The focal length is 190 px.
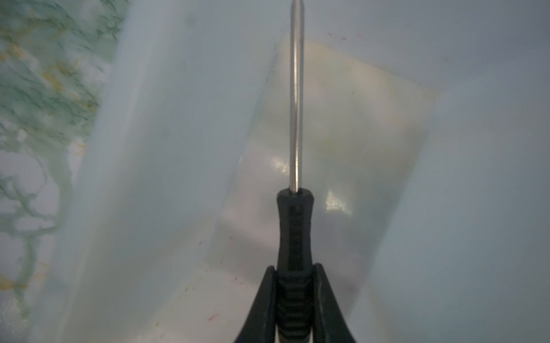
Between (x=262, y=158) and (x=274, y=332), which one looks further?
(x=262, y=158)

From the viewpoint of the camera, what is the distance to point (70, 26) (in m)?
0.13

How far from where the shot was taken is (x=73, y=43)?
0.14 metres

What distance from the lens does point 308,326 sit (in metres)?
0.08

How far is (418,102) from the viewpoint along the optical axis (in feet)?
0.38

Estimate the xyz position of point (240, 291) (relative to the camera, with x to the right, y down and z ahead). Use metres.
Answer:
(-0.029, 0.081, 0.133)

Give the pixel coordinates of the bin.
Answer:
(149, 149)

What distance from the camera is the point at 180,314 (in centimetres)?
13.8

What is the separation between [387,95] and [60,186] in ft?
0.77

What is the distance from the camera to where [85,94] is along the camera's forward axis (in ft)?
0.45

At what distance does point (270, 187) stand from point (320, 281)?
6.2cm

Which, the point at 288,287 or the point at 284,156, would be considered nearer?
the point at 288,287

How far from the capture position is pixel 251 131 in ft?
0.41

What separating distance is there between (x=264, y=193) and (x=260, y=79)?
0.224 ft

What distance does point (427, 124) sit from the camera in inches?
4.67

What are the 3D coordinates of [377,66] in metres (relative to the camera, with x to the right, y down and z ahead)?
(0.057, -0.057, 0.117)

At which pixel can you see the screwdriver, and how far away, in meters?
(294, 213), 0.078 meters

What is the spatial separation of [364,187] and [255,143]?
7.5 cm
